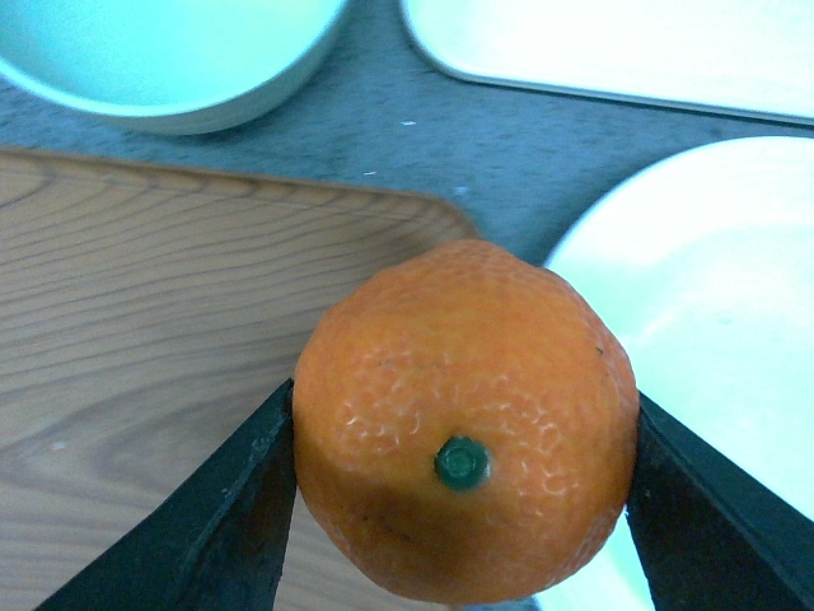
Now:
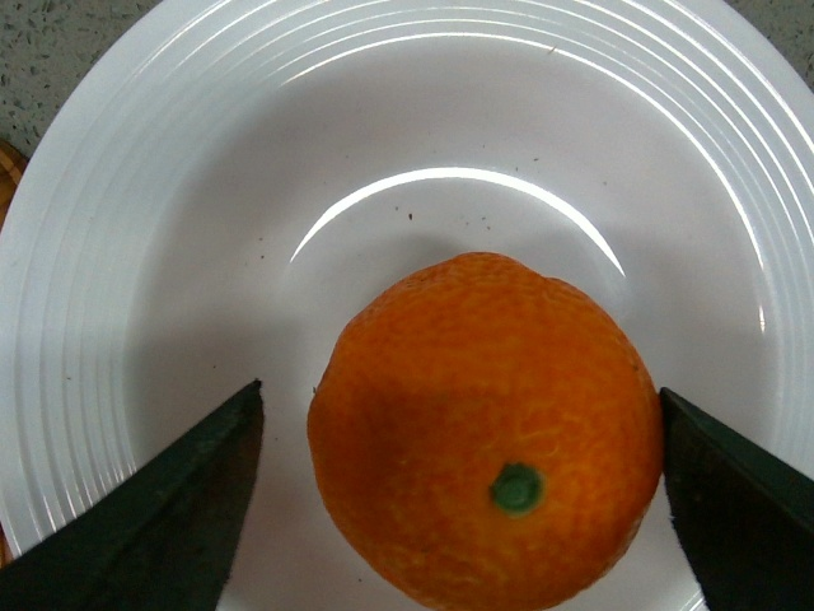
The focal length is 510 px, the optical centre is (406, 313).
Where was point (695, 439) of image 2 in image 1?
on the gripper
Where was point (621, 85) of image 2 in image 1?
out of view
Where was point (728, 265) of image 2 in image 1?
out of view
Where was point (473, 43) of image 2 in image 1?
out of view
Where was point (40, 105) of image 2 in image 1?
[489, 198]
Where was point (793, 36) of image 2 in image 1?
out of view
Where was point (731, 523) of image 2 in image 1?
on the gripper
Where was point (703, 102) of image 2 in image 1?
out of view
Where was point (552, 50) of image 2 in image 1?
out of view
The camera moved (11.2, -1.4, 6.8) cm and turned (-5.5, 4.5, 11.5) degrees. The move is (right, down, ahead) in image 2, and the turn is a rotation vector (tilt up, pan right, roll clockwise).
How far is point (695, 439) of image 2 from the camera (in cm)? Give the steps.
Match in image 1: it moves with the camera, so can't triangulate
Depth ≈ 8.6 cm
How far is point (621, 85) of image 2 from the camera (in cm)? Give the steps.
Match in image 1: out of view, so can't triangulate
Depth ≈ 13.3 cm
